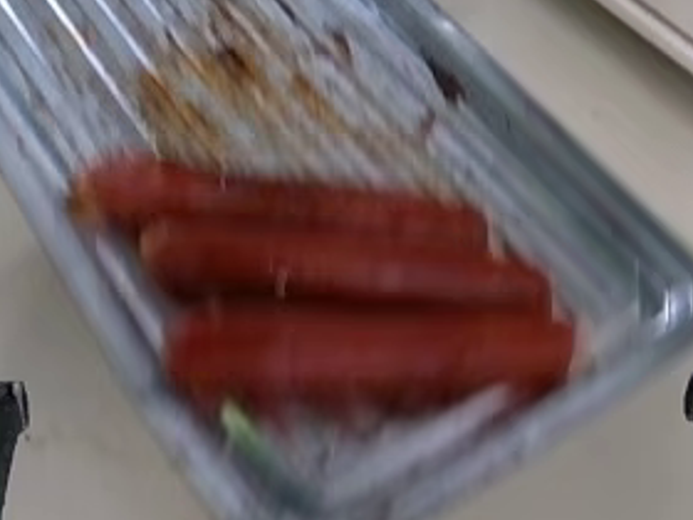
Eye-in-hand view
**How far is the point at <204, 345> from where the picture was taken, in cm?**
About 20.1 centimeters

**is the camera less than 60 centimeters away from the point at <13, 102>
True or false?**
True

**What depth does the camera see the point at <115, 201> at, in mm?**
About 224 millimeters

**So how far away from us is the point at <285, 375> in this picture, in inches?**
About 8.0 inches

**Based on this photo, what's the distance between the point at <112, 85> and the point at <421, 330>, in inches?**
About 4.3 inches

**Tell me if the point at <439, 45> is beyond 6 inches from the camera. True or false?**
True

